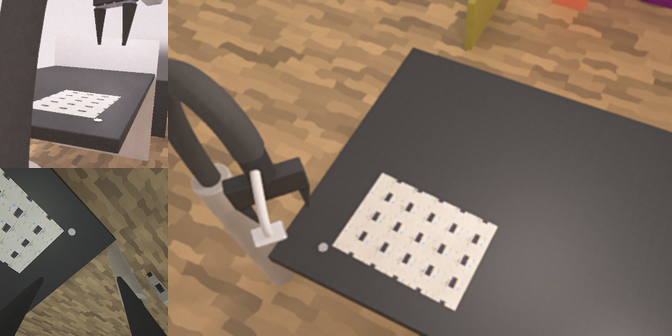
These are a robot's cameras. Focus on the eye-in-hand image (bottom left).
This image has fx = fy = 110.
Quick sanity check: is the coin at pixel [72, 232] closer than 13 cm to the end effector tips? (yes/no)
no
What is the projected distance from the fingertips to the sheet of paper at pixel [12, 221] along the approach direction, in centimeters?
17 cm
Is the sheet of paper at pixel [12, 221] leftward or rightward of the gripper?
left
